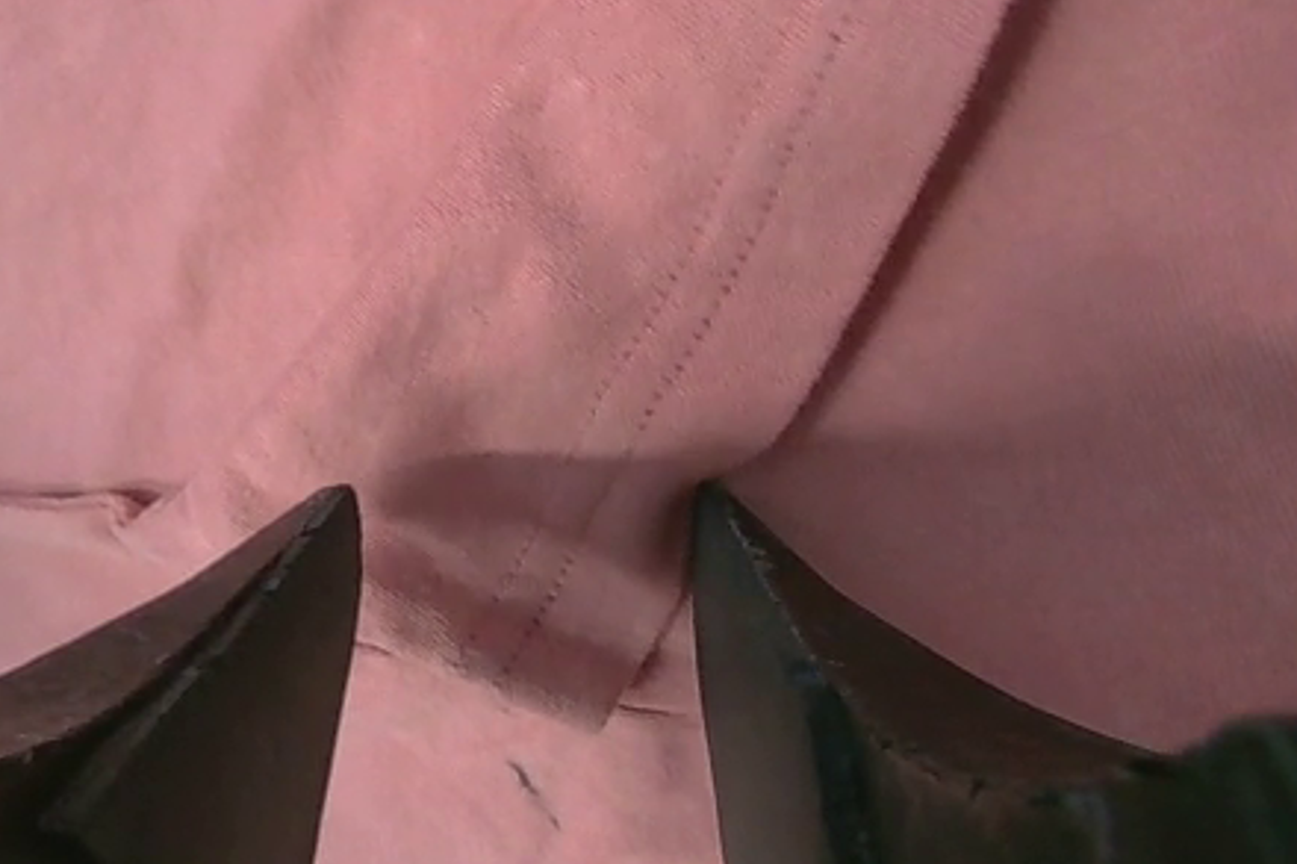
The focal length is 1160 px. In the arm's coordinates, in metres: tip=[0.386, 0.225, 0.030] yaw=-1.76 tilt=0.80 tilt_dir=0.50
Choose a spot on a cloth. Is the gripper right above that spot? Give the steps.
Cloth: pixel (909, 104)
Going straight down, the gripper lands at: (560, 498)
Error right in the picture ≈ 0.042 m
Error up in the picture ≈ 0.053 m
Picture right, in the arm's axes = (cos(yaw), sin(yaw)) = (cos(-1.76), sin(-1.76)) = (-0.188, -0.982)
Picture up, in the arm's axes = (-sin(yaw), cos(yaw)) = (0.982, -0.188)
Move = error right × picture right + error up × picture up = 0.042 × (-0.188, -0.982) + 0.053 × (0.982, -0.188) = (0.044, -0.051) m
Goal = tip + move = (0.386, 0.225) + (0.044, -0.051) = (0.430, 0.174) m
Distance to move = √(0.044² + (-0.051)²) = 0.067 m
Lined up (within 0.02 m)? 0.067 ≥ 0.02, so no
